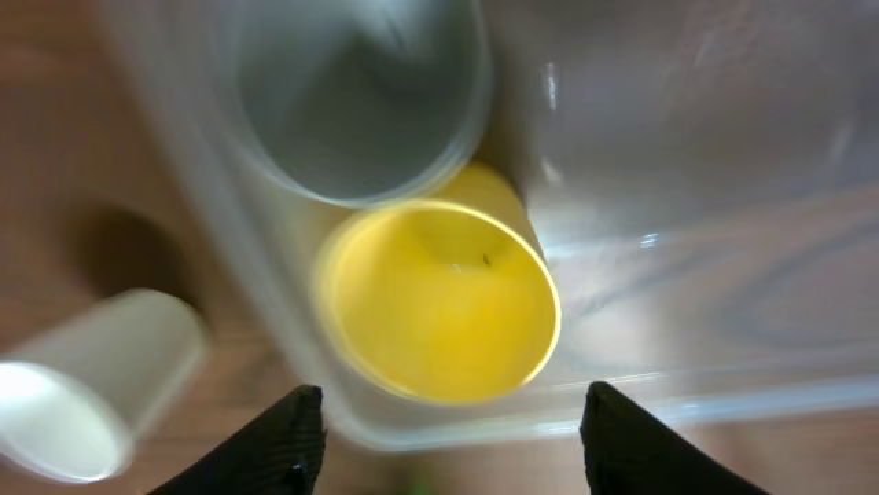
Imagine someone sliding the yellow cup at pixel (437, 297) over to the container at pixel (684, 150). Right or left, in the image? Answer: right
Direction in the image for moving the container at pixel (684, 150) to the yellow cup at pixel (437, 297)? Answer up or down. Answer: down
